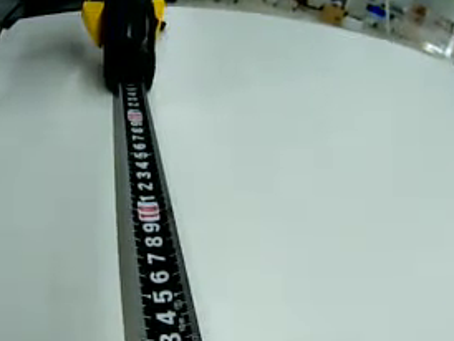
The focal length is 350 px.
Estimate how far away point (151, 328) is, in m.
0.141
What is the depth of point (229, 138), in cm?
26.2
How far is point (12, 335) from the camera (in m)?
0.135
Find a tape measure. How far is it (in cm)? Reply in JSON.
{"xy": [156, 307], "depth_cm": 14.9}
